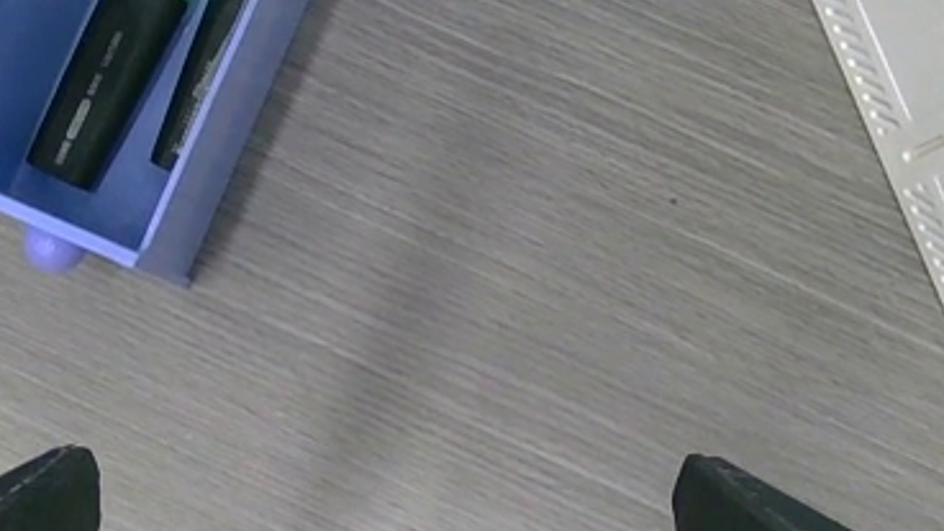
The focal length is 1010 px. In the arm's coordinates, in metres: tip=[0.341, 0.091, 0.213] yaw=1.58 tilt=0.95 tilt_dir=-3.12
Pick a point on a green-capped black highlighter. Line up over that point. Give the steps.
Green-capped black highlighter: pixel (126, 34)
Going straight down, the gripper lands at: (400, 449)
Gap right in the picture: about -0.092 m
Gap up in the picture: about 0.138 m
Picture right, in the arm's axes = (cos(yaw), sin(yaw)) = (cos(1.58), sin(1.58)) = (-0.009, 1.000)
Picture up, in the arm's axes = (-sin(yaw), cos(yaw)) = (-1.000, -0.009)
Move = gap right * picture right + gap up * picture up = -0.092 * (-0.009, 1.000) + 0.138 * (-1.000, -0.009) = (-0.137, -0.093) m
Target = tip + move = (0.341, 0.091) + (-0.137, -0.093) = (0.204, -0.002) m
Length of the move = sqrt((-0.137)^2 + (-0.093)^2) = 0.166 m
Lined up before moving (within 0.02 m)? 0.166 >= 0.02, so no
